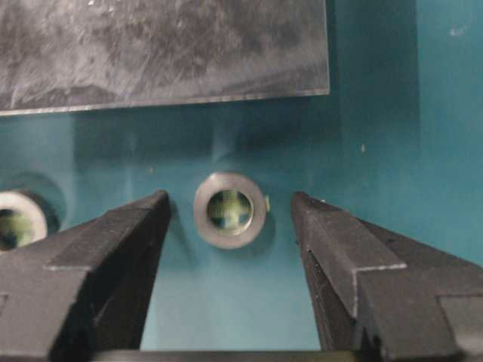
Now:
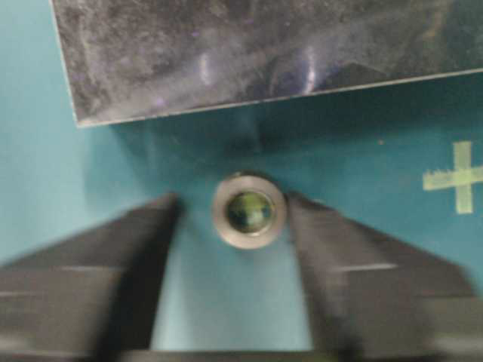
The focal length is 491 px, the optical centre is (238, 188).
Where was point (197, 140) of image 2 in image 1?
out of view
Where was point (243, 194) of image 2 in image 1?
[9, 212]
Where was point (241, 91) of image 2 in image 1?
out of view
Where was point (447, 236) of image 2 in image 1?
[220, 266]
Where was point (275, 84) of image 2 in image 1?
[16, 97]
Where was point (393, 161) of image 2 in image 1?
[165, 188]
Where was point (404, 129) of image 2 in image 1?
[174, 158]
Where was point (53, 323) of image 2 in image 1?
on the gripper
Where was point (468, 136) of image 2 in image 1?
[235, 168]
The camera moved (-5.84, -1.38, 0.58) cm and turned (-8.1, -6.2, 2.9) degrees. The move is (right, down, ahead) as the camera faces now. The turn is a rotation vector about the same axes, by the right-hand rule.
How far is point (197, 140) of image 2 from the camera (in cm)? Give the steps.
Match in image 1: out of view, so can't triangulate
Depth ≈ 16.1 cm
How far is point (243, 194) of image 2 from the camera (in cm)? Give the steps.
Match in image 1: (9, 212)
Lens distortion: small
Without the rotation = (9, 212) rotated by (8.1, 6.2, -2.9) degrees = (70, 153)
Parallax in x = 70 - 243 = -173 px
Pixels from centre = 70 - 238 = -168 px
Depth = (focal length × move right - pixels from centre × move ahead) / parallax = (491 × (-5.84) - (-168) × 0.58) / (-173) = (-2867.44 - (-97.44)) / (-173) = -2770 / (-173) = 16.0 cm
